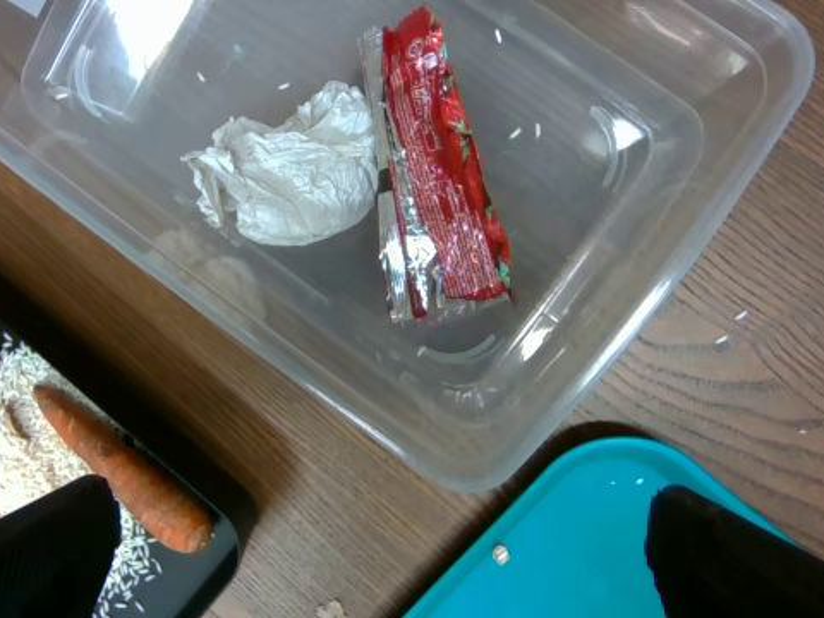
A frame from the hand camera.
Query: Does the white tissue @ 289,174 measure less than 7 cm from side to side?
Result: Yes
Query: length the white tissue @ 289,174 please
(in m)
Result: Roughly 0.086 m at its longest.
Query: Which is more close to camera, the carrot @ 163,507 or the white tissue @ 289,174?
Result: Looks like the white tissue.
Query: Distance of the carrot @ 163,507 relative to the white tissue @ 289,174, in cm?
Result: ~18.4 cm
